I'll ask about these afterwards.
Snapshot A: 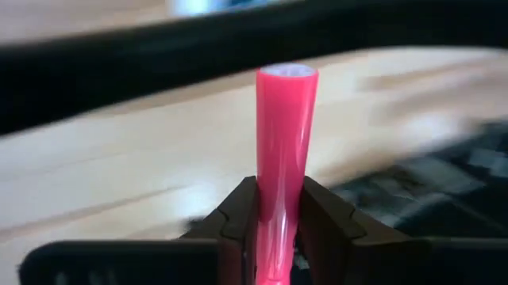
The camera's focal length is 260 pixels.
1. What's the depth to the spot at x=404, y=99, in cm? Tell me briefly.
About 26.0 centimetres.
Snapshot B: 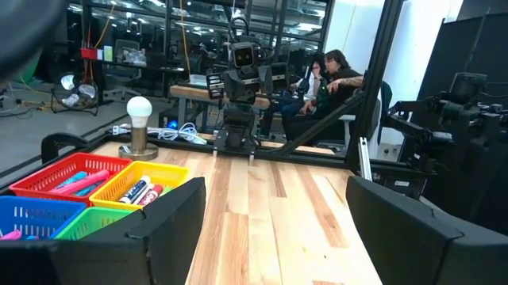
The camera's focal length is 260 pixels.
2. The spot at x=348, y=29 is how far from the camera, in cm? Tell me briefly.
Close to 381.6 centimetres.
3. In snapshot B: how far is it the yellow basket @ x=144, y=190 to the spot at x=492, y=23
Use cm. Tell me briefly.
It comes to 279.8 centimetres.
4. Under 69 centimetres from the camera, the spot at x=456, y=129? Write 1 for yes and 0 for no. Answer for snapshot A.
1
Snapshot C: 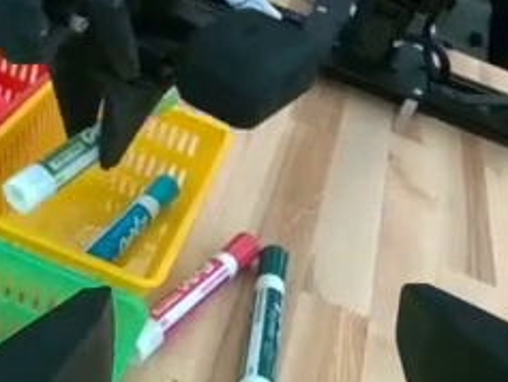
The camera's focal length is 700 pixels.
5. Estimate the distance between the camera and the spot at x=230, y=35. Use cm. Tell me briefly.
Approximately 27.6 centimetres.
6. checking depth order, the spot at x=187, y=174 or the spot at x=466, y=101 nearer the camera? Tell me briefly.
It's the spot at x=187, y=174.
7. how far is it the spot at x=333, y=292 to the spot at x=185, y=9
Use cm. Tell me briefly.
Looks like 21.9 centimetres.
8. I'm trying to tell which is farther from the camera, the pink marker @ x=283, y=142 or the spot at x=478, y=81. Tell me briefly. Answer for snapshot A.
The spot at x=478, y=81 is more distant.
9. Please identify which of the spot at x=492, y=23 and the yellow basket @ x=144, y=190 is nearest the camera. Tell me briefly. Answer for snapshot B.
Looks like the yellow basket @ x=144, y=190.
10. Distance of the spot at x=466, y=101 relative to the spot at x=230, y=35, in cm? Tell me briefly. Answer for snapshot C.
Straight line: 44.1 centimetres.
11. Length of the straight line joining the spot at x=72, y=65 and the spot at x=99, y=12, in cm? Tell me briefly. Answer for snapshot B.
98.0 centimetres
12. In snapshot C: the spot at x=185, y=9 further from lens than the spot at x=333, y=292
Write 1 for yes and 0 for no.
0
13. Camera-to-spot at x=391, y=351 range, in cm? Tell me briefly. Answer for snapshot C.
Around 41.3 centimetres.
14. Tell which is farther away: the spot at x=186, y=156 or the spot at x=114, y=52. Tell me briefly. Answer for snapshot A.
I'd go with the spot at x=186, y=156.
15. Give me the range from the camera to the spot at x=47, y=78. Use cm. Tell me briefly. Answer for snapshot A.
Estimated at 14.4 centimetres.
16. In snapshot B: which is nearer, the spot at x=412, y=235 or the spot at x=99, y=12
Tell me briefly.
The spot at x=412, y=235 sits closer.
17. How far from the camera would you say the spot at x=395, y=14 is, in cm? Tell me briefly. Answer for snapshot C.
The depth is 62.8 centimetres.
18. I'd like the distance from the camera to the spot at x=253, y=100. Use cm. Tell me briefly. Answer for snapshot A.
Maybe 20.0 centimetres.
